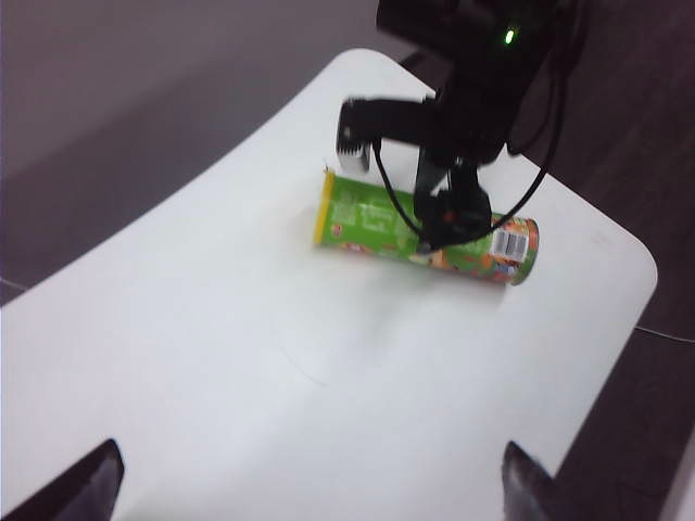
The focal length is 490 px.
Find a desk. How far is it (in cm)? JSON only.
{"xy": [218, 359], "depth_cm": 42.7}
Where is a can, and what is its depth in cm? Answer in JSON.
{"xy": [380, 217], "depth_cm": 44.7}
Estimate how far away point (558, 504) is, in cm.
8.0
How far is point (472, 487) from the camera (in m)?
0.411
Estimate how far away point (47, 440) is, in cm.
37.8
